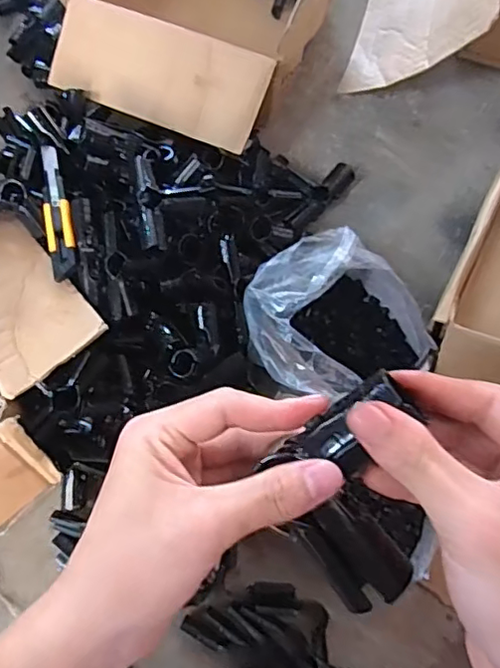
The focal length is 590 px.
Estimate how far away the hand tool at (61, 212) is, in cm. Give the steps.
Opposite edges: (48, 145), (67, 280)
Real size across the line of sight ≈ 16.9 cm
Size in pixels = √((67 − 48)² + (280 − 145)²) = 136 px
Distance = focal length × real size ÷ size in pixels = 590 × 16.9 ÷ 136 = 73.3 cm
